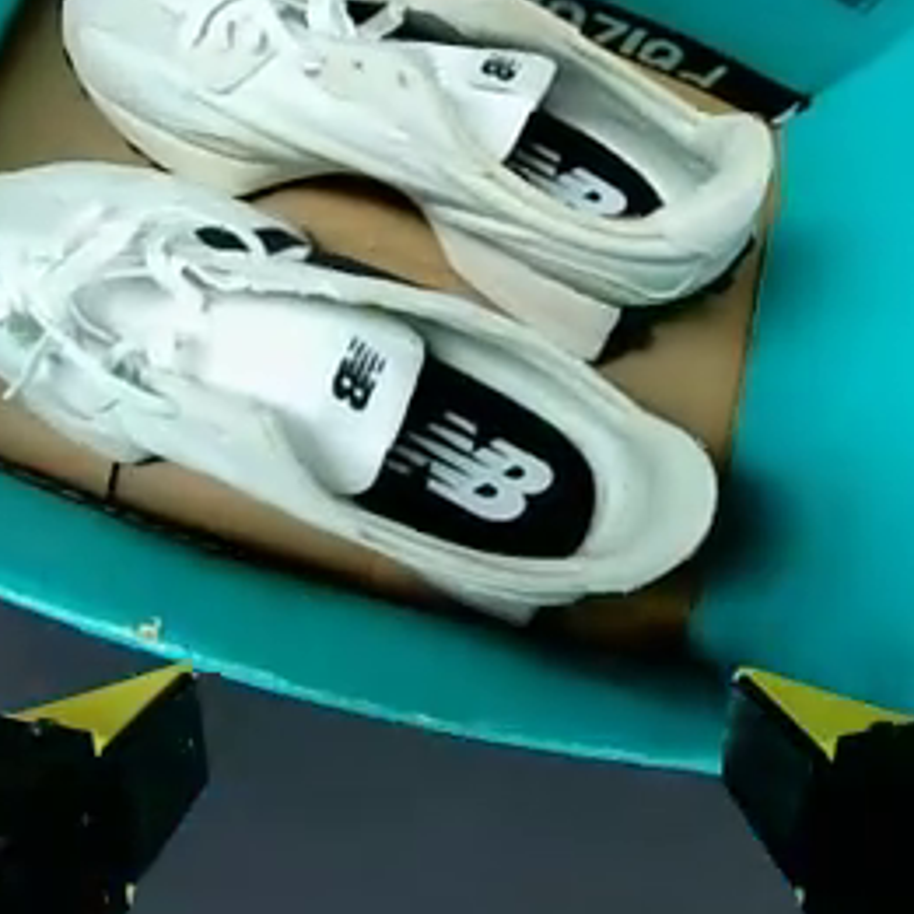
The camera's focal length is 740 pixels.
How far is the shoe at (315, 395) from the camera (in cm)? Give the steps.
True span ≈ 6.9 cm
Edges: (271, 502), (366, 275)
Span in pixels = √((366 - 271)² + (502 - 275)²) = 246 px
Distance = focal length · true span / span in pixels = 740 · 6.9 / 246 = 20.8 cm
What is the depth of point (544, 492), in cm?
25.5
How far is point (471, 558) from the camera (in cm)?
21.4
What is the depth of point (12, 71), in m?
0.276
